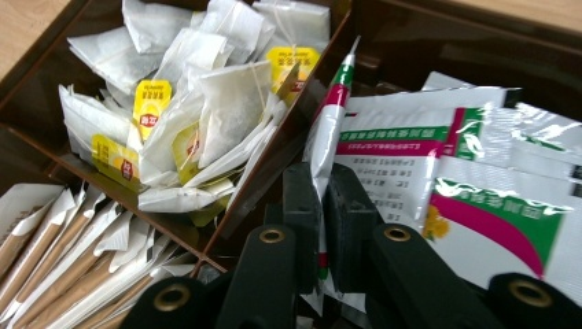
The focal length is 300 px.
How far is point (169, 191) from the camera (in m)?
0.121
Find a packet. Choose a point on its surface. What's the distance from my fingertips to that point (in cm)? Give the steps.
Where the fingertips would meet: at (314, 181), depth ~ 11.2 cm
Packet: at (154, 21), depth ~ 16.4 cm
Ahead = object depth - fingertip depth = 16.4 - 11.2 = 5.2 cm
Right of the fingertips ~ -8.4 cm
Down from the fingertips ~ -8.6 cm
Distance = sqrt(ahead**2 + right**2 + down**2) = sqrt(5.2**2 + (-8.4)**2 + (-8.6)**2) = 13.1 cm
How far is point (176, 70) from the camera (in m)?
0.140
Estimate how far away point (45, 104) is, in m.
0.152
